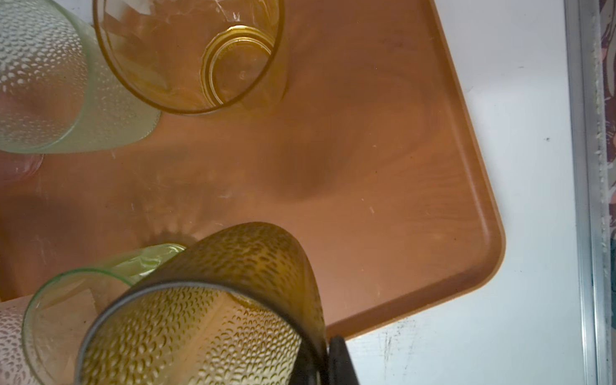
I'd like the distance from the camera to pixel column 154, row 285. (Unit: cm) 7.9cm
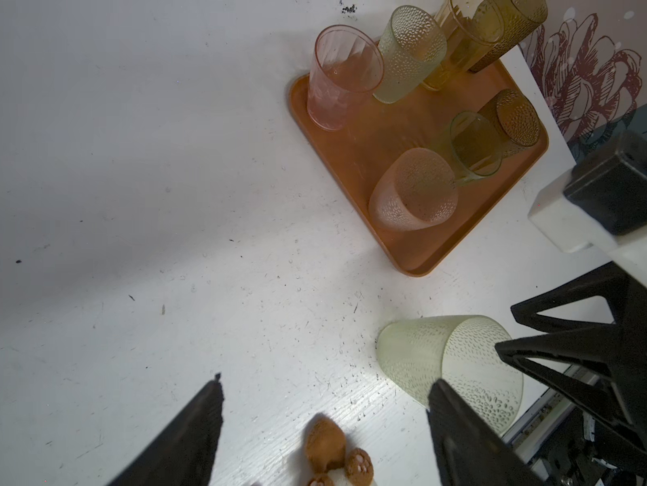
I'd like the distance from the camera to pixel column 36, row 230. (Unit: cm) 23.1cm
